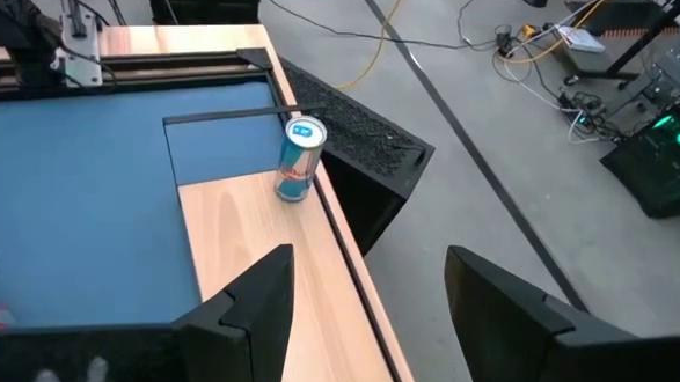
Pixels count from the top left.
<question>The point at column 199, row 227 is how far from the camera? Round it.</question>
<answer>51 cm</answer>
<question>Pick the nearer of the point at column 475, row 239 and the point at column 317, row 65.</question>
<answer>the point at column 475, row 239</answer>
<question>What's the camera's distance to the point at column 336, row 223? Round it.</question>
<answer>61 cm</answer>
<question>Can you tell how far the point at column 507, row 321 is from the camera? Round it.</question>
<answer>7 cm</answer>
